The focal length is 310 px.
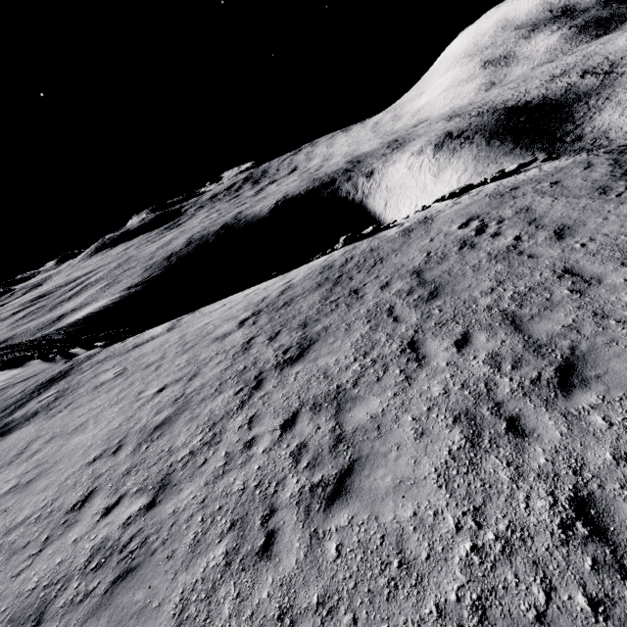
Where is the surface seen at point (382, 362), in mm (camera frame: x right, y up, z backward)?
(1589, -1138, -7211)

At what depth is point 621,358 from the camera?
5.06m

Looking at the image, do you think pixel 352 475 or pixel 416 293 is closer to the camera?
pixel 352 475

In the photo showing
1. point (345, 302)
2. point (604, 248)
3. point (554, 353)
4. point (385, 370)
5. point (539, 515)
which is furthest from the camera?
point (345, 302)

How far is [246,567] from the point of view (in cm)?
453

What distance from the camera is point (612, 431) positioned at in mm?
4211

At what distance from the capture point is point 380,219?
7788cm

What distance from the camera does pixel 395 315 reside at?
28.5 ft

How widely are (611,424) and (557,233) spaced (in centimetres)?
688

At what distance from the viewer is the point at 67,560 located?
5.87 meters

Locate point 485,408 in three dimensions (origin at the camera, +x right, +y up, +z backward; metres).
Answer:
(2.87, -1.58, -5.23)

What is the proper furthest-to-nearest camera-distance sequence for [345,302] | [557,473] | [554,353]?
[345,302] > [554,353] > [557,473]

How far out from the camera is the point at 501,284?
26.4 feet

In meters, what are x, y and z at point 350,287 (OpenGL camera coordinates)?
(1.35, 0.95, -11.53)

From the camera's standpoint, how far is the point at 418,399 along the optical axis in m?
5.92

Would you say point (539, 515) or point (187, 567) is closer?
point (539, 515)

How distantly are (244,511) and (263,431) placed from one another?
5.55 ft

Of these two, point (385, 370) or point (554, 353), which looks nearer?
point (554, 353)

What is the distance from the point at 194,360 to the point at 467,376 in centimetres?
905

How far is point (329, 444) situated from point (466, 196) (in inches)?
628

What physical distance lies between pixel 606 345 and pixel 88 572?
9794 mm

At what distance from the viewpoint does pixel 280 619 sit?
3857 millimetres

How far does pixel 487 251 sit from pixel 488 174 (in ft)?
198
